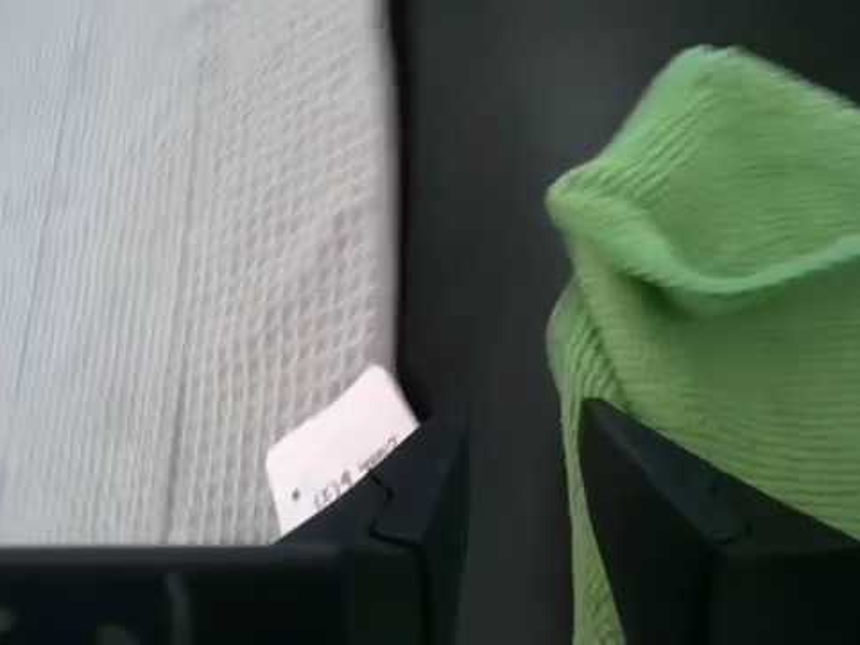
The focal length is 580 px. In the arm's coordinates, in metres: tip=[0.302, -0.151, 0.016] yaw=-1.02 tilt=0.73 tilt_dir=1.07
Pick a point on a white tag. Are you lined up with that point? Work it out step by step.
White tag: at (335, 447)
Where the gripper would land if lowered straight down: (566, 438)
Gap right in the image: about -0.066 m
Gap up in the image: about 0.000 m
Image right, in the arm's axes = (cos(yaw), sin(yaw)) = (cos(-1.02), sin(-1.02)) = (0.523, -0.852)
Image up, in the arm's axes = (-sin(yaw), cos(yaw)) = (0.852, 0.523)
Move = gap right * image right + gap up * image up = -0.066 * (0.523, -0.852) + 0.000 * (0.852, 0.523) = (-0.035, 0.056) m
Target = tip + move = (0.302, -0.151) + (-0.035, 0.056) = (0.267, -0.095) m
Distance to move = sqrt((-0.035)^2 + 0.056^2) = 0.066 m
Lined up (within 0.02 m)? 0.066 >= 0.02, so no
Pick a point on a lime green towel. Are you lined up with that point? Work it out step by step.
Lime green towel: at (792, 307)
Where the gripper would land if lowered straight down: (566, 438)
Gap right in the image: about 0.048 m
Gap up in the image: about 0.023 m
Image right, in the arm's axes = (cos(yaw), sin(yaw)) = (cos(-1.02), sin(-1.02)) = (0.523, -0.852)
Image up, in the arm's axes = (-sin(yaw), cos(yaw)) = (0.852, 0.523)
Move = gap right * image right + gap up * image up = 0.048 * (0.523, -0.852) + 0.023 * (0.852, 0.523) = (0.045, -0.029) m
Target = tip + move = (0.302, -0.151) + (0.045, -0.029) = (0.347, -0.180) m
Distance to move = sqrt(0.045^2 + (-0.029)^2) = 0.054 m
Lined up (within 0.02 m)? 0.054 >= 0.02, so no
